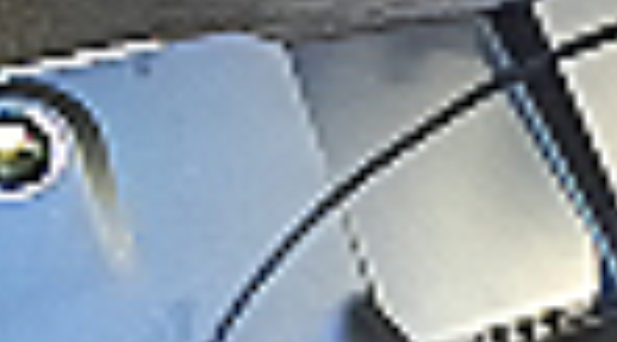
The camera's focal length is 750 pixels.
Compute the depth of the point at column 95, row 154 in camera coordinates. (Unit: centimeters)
44.1 cm
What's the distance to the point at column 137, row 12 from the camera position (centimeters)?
78.1 cm
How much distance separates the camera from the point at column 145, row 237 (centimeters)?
42.9 cm
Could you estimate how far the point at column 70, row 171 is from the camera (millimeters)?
433 mm
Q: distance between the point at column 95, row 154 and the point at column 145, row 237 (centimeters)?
5.7 cm
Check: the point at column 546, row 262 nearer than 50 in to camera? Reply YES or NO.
YES
